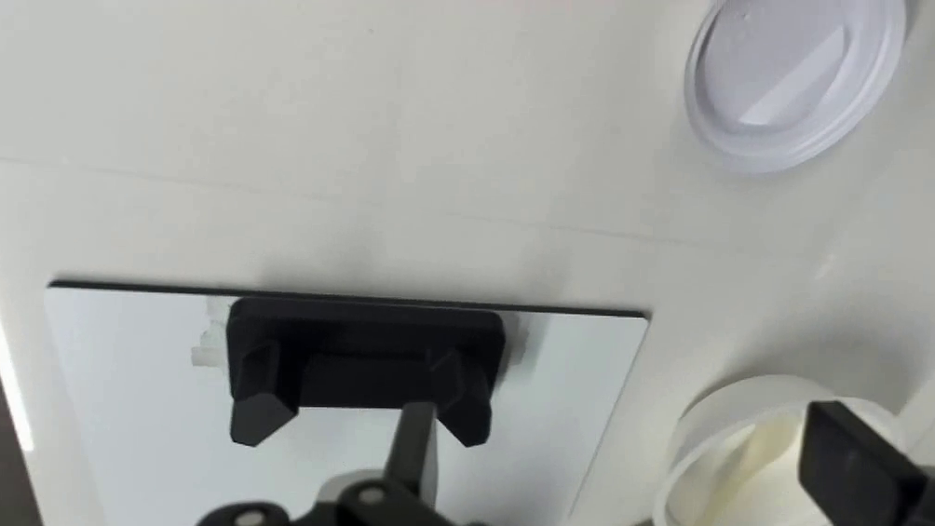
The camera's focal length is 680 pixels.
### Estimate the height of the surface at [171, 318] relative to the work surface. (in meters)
0.000 metres

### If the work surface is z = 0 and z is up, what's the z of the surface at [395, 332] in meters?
0.020 metres

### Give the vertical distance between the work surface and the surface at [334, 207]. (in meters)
0.000 metres

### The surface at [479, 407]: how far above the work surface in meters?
0.047 metres

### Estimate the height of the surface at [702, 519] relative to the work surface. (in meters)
0.047 metres

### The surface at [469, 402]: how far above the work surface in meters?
0.048 metres

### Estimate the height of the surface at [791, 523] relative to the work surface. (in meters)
0.048 metres

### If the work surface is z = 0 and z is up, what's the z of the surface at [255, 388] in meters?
0.051 metres

